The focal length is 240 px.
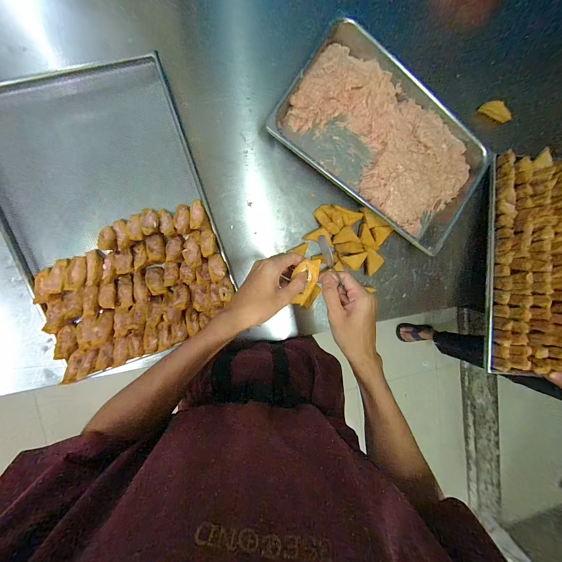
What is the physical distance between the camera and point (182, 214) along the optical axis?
1.859ft

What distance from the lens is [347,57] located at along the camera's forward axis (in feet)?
1.944

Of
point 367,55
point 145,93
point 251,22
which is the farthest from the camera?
point 251,22

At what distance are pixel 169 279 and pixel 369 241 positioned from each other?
20.17 inches

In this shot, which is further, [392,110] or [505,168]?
[505,168]

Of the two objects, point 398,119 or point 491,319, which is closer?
point 398,119

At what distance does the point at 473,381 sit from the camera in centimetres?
218.6

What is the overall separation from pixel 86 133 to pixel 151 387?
0.610 metres

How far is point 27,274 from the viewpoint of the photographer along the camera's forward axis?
53.5cm

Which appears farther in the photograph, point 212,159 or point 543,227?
point 212,159

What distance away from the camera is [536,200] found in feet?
2.418

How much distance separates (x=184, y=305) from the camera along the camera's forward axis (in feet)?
1.790

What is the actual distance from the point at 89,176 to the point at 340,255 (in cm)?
63.9

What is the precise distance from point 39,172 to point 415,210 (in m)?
0.905

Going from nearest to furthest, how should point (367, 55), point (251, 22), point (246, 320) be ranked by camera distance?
point (246, 320) < point (367, 55) < point (251, 22)

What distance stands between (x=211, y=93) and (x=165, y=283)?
1.357 m

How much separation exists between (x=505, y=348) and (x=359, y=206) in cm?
58.8

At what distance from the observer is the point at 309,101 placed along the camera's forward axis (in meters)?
0.564

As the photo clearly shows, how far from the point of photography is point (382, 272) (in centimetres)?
70.2

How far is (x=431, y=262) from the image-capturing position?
2.396 ft

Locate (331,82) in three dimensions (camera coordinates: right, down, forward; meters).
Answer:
(0.120, -0.474, 0.584)

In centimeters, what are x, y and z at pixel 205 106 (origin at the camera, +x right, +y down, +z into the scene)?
(-42.9, -99.2, 138.9)

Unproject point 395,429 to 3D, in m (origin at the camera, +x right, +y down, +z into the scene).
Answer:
(0.164, 0.213, 0.351)
